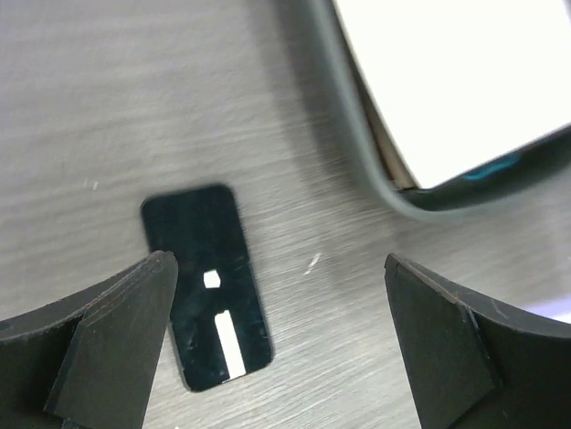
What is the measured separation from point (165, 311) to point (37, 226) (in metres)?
0.166

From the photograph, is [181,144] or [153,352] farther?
[181,144]

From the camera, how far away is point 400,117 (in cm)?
26.4

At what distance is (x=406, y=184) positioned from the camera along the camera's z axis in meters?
0.265

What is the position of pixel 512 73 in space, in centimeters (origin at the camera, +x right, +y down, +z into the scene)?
(18.8, -11.7, 29.4)

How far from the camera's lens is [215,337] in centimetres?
26.5

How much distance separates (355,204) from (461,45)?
6.01 inches

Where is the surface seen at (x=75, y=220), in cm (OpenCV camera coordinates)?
(-14.7, 0.4, 25.0)

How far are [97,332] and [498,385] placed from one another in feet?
0.295

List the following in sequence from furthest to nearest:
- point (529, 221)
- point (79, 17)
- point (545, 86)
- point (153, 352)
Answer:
point (529, 221)
point (545, 86)
point (79, 17)
point (153, 352)

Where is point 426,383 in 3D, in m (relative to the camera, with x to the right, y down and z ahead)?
(0.042, 0.051, 0.107)

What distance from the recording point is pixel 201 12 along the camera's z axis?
0.286m

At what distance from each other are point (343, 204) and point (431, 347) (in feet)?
0.703

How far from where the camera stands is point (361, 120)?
25.0 cm

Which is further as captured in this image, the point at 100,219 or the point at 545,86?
the point at 545,86

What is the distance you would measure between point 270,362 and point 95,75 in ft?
0.823

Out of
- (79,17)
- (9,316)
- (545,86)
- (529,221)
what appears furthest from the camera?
(529,221)

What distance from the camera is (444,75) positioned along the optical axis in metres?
0.278

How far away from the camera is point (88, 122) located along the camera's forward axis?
25.7 centimetres

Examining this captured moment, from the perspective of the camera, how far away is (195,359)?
260mm

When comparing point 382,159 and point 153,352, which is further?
point 382,159

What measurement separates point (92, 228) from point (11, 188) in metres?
0.056

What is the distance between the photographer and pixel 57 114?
0.251 meters
